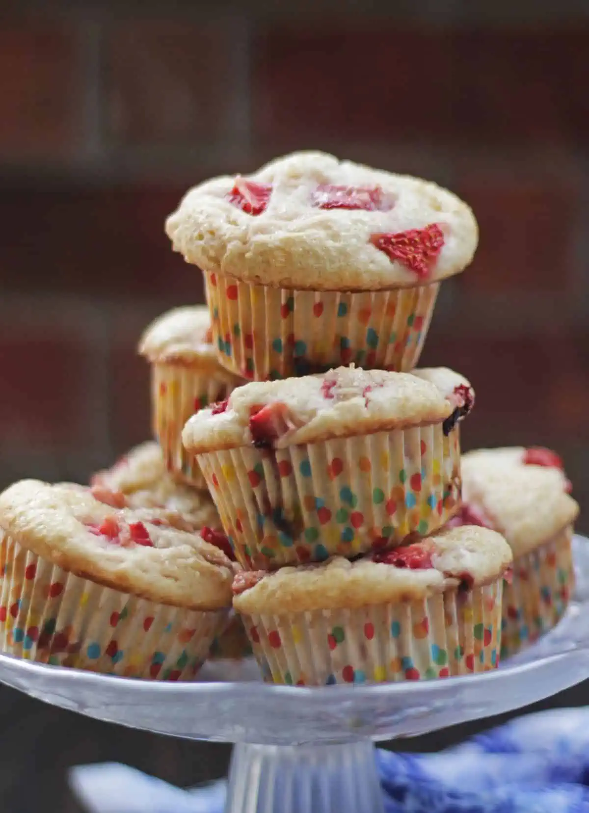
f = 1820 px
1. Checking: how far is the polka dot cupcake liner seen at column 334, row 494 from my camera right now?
around 47.0 cm
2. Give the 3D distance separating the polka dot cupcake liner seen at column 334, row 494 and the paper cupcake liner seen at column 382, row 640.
around 3.9 cm
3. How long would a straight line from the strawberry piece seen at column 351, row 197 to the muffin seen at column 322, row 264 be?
around 3.1 cm
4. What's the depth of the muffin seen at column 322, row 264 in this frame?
around 47.6 cm
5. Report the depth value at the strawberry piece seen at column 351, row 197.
around 49.8 cm
